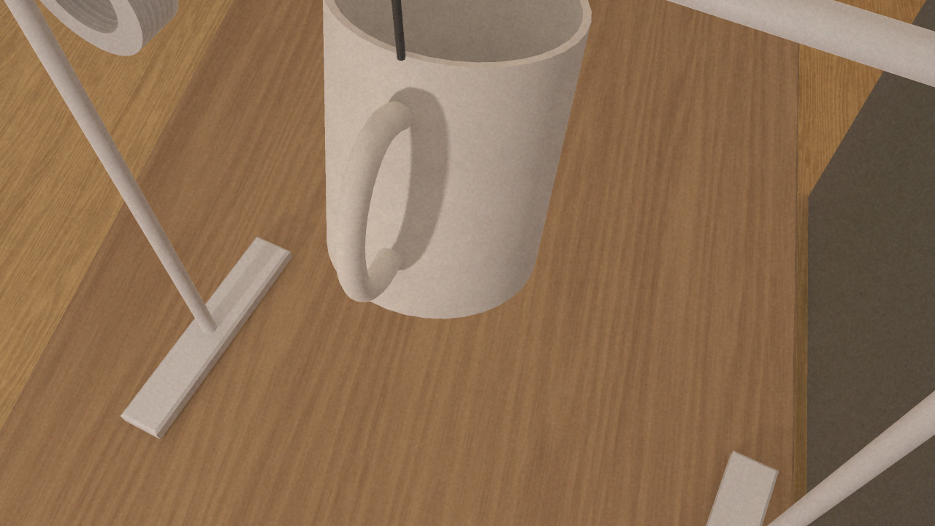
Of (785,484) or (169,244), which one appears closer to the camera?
(169,244)

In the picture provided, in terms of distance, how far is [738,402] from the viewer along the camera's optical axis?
56.4 centimetres

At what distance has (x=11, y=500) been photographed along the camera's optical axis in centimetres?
52.8

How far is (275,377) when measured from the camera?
0.573 metres

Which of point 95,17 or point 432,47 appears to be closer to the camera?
point 95,17

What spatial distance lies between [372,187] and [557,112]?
7.3cm

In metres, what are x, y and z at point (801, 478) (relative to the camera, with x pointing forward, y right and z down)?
(1.424, 0.579, 0.374)

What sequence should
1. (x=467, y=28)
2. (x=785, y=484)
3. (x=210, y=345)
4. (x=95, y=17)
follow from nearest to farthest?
(x=95, y=17) → (x=467, y=28) → (x=785, y=484) → (x=210, y=345)

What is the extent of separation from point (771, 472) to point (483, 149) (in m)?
0.361

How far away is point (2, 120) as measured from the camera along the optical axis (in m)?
1.847

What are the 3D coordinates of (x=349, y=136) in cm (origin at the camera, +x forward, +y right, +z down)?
(28.4, -4.1, -4.4)

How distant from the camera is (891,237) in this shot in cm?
125.3

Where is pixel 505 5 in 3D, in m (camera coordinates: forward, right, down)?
(0.323, 0.015, -0.101)

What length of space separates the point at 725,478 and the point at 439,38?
0.345 m

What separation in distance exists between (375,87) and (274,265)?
36.7cm

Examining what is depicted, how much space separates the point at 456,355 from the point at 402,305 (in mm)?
263

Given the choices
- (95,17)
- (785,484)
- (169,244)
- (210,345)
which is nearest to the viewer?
(95,17)

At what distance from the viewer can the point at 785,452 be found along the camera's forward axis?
0.545m

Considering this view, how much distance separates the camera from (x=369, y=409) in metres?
0.560

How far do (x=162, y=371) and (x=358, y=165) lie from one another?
1.233 feet

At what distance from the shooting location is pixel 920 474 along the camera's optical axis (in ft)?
3.356

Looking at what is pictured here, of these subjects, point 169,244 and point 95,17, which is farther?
point 169,244

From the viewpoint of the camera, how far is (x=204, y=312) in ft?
1.818
